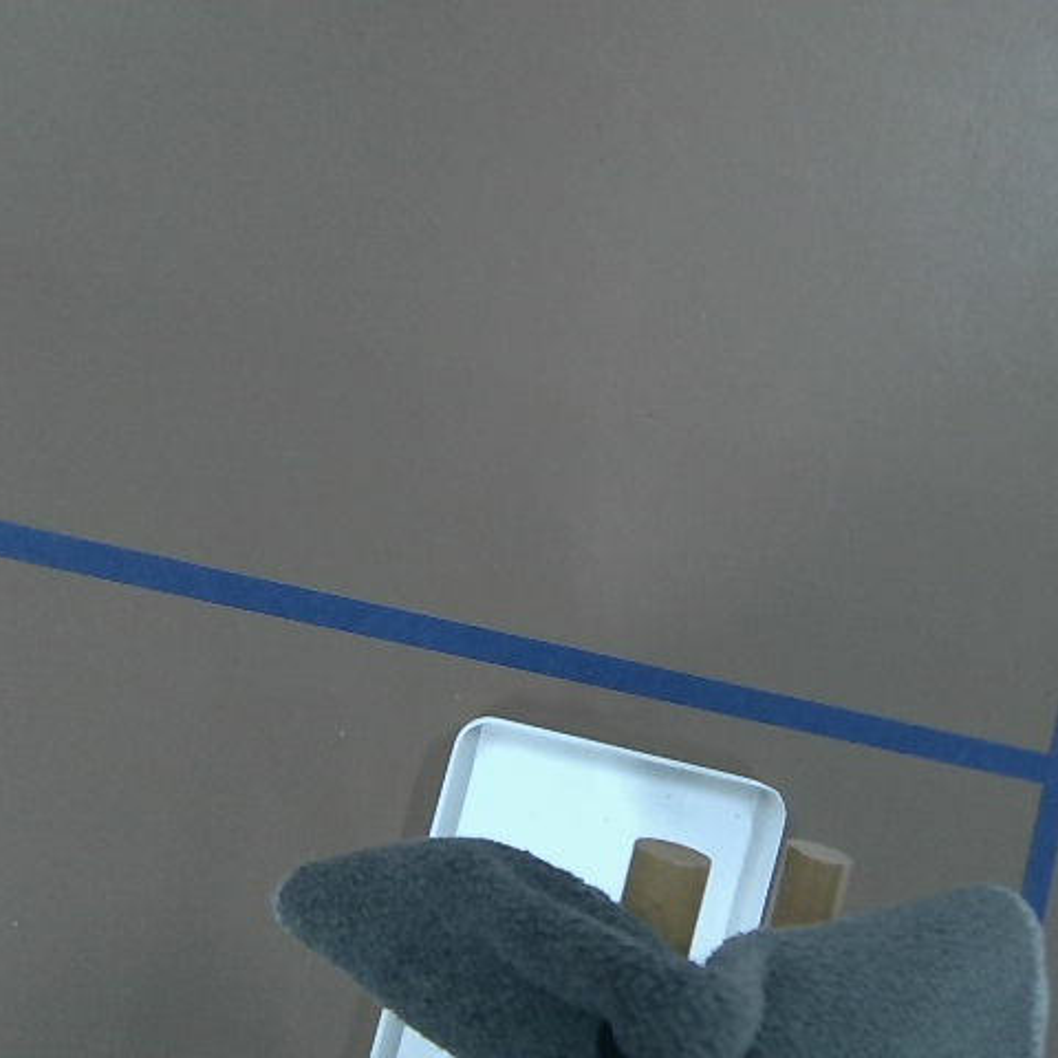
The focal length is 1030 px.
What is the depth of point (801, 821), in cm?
33.0
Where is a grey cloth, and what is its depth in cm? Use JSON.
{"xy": [503, 957], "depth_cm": 14.0}
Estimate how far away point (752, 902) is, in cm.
32.5
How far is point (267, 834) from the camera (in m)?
0.305
